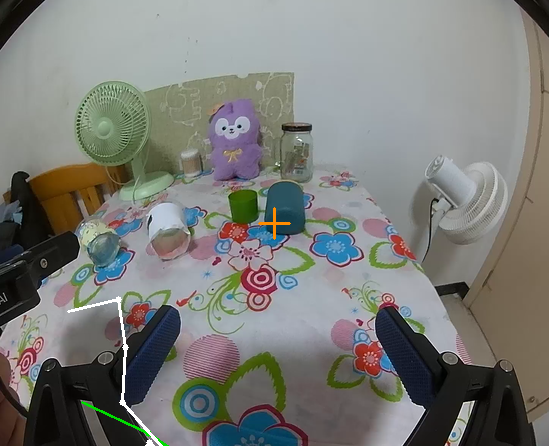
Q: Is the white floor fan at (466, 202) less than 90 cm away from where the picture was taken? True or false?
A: True
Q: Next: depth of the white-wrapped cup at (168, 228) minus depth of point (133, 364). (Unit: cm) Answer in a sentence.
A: Behind point (133, 364), at a greater camera distance, sits the white-wrapped cup at (168, 228), by 24.0 cm.
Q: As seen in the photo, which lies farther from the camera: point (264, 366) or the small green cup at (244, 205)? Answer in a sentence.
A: Of the two, point (264, 366) and the small green cup at (244, 205), the farther is the small green cup at (244, 205).
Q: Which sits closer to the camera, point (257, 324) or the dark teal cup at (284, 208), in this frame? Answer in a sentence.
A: Comparing how far point (257, 324) and the dark teal cup at (284, 208) are from the camera, the nearer is point (257, 324).
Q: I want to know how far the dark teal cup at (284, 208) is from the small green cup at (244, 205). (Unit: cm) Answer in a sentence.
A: The small green cup at (244, 205) lies at a distance from the dark teal cup at (284, 208) of about 7.8 cm.
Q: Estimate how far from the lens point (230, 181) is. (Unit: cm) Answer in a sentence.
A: Seen from the camera, point (230, 181) lies at a depth of 59.7 cm.
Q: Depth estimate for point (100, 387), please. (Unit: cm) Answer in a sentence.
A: From the viewpoint of this photo, point (100, 387) is 4.3 cm away.
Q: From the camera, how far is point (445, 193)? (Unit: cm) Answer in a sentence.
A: Point (445, 193) is at a depth of 55.8 cm.
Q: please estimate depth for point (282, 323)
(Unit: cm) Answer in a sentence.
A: Point (282, 323) is at a depth of 23.6 cm.
